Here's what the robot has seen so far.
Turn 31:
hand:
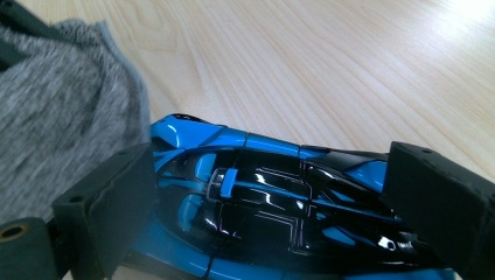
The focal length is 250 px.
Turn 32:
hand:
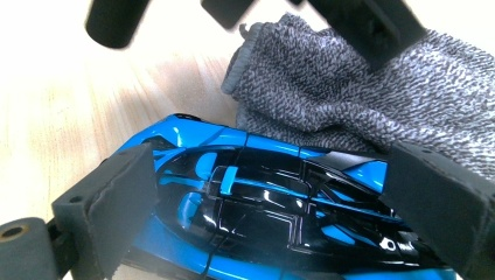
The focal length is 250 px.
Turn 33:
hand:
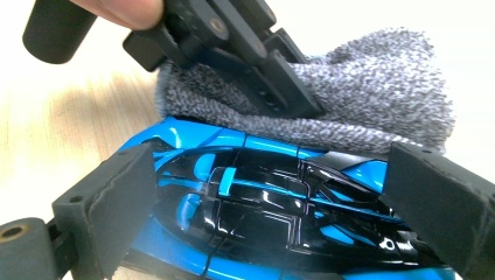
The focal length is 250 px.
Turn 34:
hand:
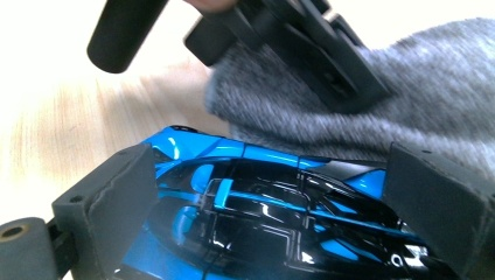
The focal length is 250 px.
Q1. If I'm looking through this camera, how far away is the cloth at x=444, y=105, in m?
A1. 0.107 meters.

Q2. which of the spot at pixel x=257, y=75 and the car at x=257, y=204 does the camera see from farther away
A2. The spot at pixel x=257, y=75.

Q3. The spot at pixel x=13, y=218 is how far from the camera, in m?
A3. 0.121 meters.

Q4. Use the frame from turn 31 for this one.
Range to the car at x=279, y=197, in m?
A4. 0.091 meters.

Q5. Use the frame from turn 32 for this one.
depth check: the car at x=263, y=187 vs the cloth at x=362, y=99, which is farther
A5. The cloth.

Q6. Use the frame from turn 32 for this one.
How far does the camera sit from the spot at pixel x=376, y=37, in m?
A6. 0.096 meters.

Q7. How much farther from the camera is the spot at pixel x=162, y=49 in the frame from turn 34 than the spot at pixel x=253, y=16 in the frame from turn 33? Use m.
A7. 0.076 meters.

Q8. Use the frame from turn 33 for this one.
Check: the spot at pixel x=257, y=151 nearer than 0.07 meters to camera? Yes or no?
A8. No.

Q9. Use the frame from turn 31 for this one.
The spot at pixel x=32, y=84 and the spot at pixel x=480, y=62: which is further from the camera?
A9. The spot at pixel x=480, y=62.

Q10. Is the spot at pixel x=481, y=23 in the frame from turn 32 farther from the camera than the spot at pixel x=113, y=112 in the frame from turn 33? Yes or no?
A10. Yes.

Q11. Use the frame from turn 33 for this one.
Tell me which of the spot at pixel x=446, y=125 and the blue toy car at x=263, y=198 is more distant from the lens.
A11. The spot at pixel x=446, y=125.

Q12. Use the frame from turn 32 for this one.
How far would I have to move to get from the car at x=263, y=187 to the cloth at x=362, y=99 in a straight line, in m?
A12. 0.068 meters.

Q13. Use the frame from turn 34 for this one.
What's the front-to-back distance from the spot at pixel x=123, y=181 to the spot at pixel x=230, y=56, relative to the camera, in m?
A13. 0.046 meters.

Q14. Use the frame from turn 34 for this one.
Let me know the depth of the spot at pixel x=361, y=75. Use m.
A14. 0.105 meters.

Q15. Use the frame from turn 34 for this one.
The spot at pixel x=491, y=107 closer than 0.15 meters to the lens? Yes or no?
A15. Yes.

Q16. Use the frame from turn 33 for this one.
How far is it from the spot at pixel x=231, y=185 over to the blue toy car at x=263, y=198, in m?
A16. 0.013 meters.

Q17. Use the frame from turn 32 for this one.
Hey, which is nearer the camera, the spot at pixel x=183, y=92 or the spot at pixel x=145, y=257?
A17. The spot at pixel x=145, y=257.

